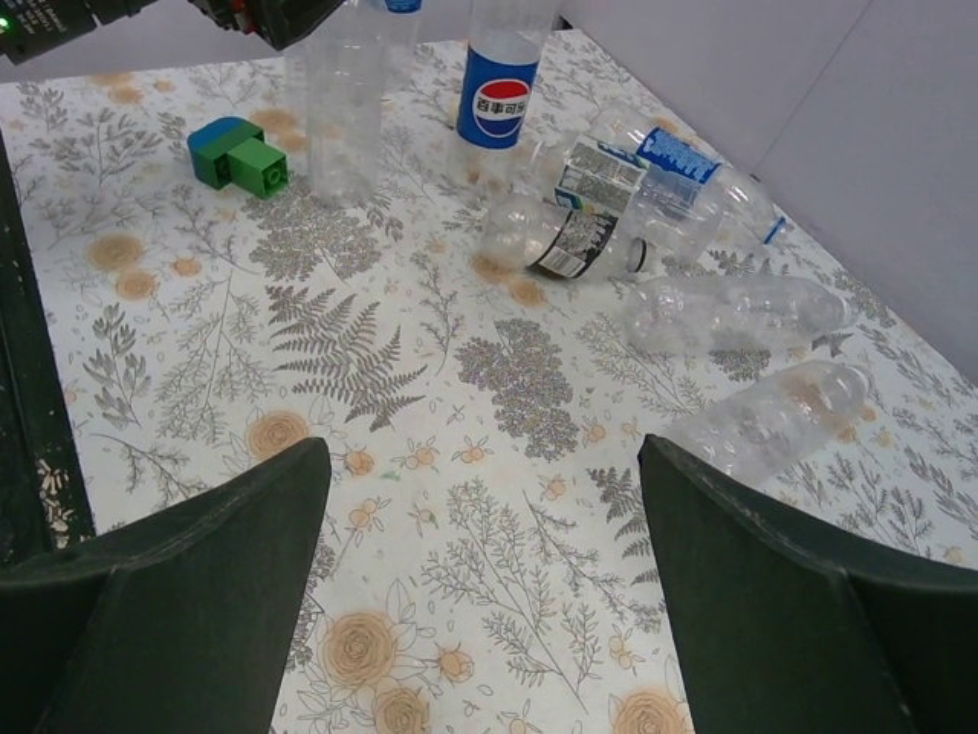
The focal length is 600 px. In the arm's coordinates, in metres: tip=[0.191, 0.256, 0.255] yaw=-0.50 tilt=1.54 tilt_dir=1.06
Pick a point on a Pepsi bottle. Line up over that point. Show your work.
Pepsi bottle: pixel (508, 29)
Spot straight below the gripper: (412, 669)
Gap right in the picture: about 0.025 m
Gap up in the picture: about 0.403 m
Picture right, in the arm's axes = (cos(yaw), sin(yaw)) = (cos(-0.50), sin(-0.50)) = (0.878, -0.479)
Picture up, in the arm's axes = (-sin(yaw), cos(yaw)) = (0.479, 0.878)
Move = gap right * picture right + gap up * picture up = 0.025 * (0.878, -0.479) + 0.403 * (0.479, 0.878) = (0.215, 0.342) m
New position = tip + move = (0.191, 0.256) + (0.215, 0.342) = (0.406, 0.598) m
Length of the move = sqrt(0.215^2 + 0.342^2) = 0.404 m
Lined up before moving (within 0.02 m)? 0.404 >= 0.02, so no
